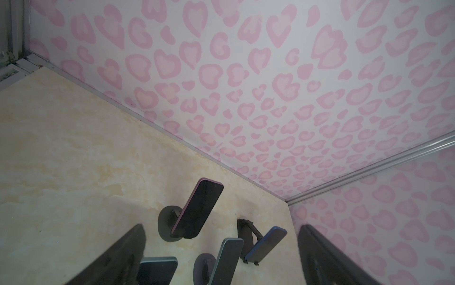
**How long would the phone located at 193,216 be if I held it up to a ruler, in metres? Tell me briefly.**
I'd say 0.145 metres.

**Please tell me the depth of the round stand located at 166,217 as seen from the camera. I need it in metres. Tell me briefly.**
That's 0.417 metres.

